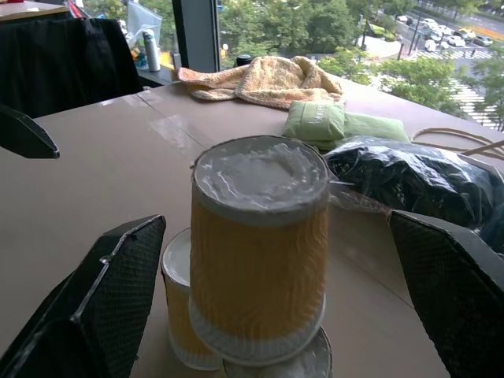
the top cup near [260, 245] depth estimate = 0.094 metres
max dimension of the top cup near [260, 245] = 0.076 metres
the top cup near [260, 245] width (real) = 0.047 metres
